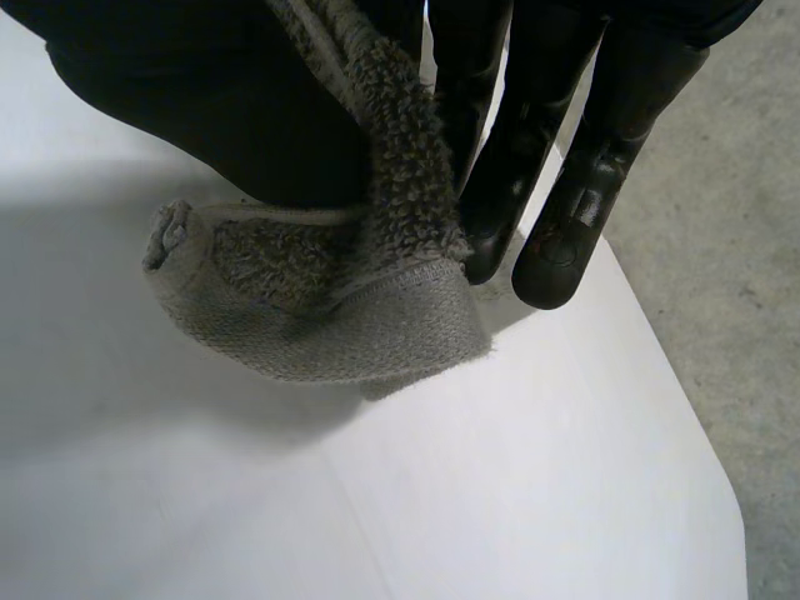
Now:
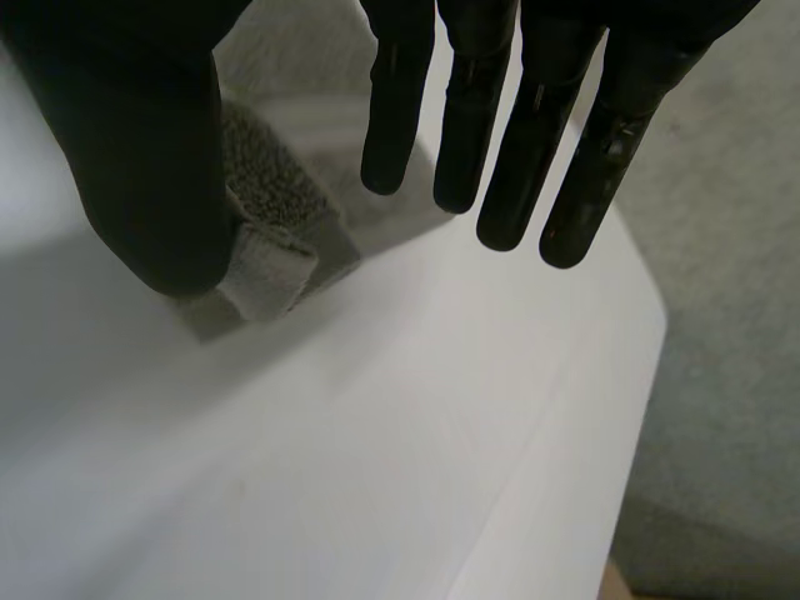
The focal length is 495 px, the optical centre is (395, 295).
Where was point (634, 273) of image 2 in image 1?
[703, 457]
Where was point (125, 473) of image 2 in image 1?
out of view
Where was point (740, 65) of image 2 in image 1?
out of view
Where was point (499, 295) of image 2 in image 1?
[586, 535]
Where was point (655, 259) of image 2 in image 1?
[723, 438]
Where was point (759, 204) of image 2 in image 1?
out of view
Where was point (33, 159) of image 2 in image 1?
out of view
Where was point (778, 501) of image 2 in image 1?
out of view
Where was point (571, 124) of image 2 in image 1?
[624, 277]
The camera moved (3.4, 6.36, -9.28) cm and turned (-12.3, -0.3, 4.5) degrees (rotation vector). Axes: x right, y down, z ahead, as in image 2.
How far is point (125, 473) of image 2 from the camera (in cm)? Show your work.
Same point in image 1: out of view, so can't triangulate
Depth: about 17.3 cm
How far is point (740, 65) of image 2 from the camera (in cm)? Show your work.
Same point in image 1: out of view, so can't triangulate
Depth: about 56.0 cm
